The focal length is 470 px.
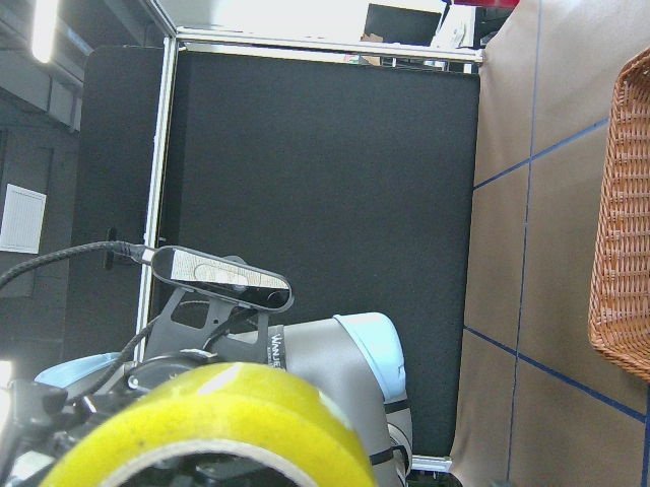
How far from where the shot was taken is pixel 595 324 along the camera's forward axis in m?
0.554

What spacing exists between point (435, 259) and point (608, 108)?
0.737 m

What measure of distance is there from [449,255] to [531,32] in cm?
61.4

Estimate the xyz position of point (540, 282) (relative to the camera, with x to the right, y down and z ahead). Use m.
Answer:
(0.397, 0.075, 0.868)

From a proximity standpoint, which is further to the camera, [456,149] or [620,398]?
[456,149]

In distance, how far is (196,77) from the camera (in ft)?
4.724

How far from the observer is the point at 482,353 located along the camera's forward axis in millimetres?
1151

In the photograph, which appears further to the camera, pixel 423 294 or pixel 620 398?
pixel 423 294

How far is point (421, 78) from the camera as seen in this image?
1.412 meters

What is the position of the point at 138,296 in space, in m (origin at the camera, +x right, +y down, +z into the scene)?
(-0.541, 0.158, 1.354)

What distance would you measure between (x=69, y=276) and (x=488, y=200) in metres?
1.195

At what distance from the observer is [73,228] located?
140.0 centimetres

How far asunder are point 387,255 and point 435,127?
40.8 cm

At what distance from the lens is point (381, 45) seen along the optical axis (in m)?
1.373

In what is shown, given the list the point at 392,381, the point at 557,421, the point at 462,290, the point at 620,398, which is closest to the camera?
the point at 392,381

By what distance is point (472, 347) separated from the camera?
123.8cm

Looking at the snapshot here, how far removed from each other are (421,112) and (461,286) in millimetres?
532

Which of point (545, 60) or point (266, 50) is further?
point (266, 50)

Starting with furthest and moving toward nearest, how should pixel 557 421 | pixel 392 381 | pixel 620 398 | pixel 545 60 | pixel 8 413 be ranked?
1. pixel 545 60
2. pixel 557 421
3. pixel 620 398
4. pixel 392 381
5. pixel 8 413

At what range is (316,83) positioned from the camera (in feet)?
4.684

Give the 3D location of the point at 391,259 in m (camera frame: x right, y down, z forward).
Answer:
(0.193, 0.051, 1.388)

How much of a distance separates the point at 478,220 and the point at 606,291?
753mm

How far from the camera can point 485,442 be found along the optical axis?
107.8cm
